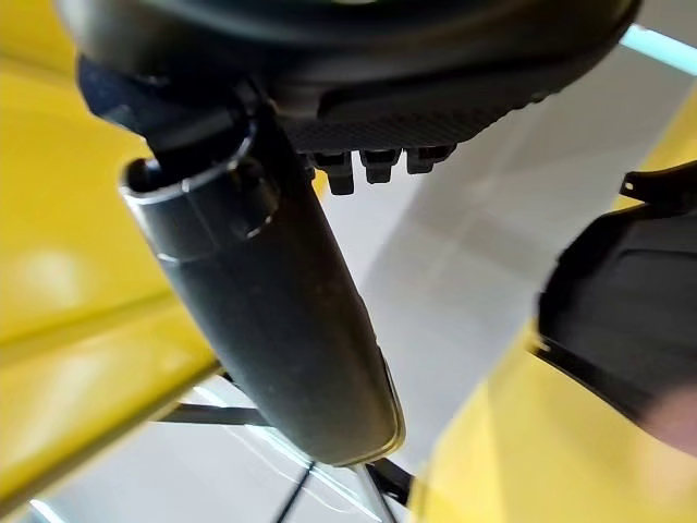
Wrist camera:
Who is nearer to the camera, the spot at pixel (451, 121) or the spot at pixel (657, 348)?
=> The spot at pixel (451, 121) is closer.
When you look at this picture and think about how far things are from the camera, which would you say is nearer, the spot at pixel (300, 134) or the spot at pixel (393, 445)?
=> The spot at pixel (300, 134) is nearer.
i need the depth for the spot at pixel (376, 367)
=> It's 7.7 centimeters away.
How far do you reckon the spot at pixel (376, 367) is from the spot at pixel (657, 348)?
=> It's about 20.0 centimeters.
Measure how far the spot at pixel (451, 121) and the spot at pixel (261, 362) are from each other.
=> Estimated: 6.0 centimeters.
